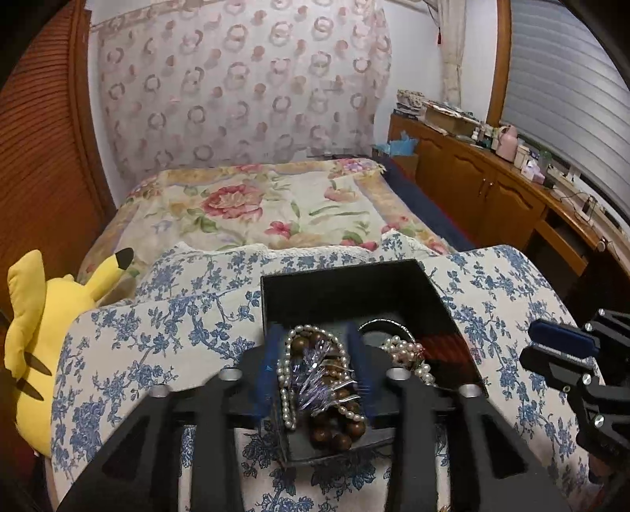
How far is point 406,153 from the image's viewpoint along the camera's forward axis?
1577 mm

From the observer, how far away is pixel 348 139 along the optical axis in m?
1.83

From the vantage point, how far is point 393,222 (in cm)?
83.0

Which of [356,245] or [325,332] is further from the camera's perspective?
[356,245]

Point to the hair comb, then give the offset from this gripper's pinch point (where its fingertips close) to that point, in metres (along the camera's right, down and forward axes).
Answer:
(319, 378), offset (0.003, 0.039, 0.020)

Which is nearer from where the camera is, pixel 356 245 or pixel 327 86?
pixel 356 245

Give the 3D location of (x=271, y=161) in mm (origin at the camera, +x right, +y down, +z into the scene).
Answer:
(-353, -869, 1829)

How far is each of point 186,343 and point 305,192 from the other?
0.89 meters

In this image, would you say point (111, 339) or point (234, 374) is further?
point (111, 339)

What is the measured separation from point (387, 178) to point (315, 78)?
3.565ft

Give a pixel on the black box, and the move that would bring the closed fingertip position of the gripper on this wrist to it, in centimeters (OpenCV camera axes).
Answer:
[342, 284], offset (2.2, -2.2, 5.7)

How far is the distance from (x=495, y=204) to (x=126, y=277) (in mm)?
1675

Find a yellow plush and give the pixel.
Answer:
(43, 338)

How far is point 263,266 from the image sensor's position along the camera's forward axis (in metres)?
0.63

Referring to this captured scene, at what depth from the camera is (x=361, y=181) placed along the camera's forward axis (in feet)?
3.52

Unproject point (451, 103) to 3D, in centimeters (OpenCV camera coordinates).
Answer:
(109.7, -132.3, 138.2)

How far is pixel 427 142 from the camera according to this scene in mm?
1461

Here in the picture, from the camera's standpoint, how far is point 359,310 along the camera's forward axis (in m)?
0.21

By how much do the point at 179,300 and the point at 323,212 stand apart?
71.5 centimetres

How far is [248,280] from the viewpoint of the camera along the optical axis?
1.902ft
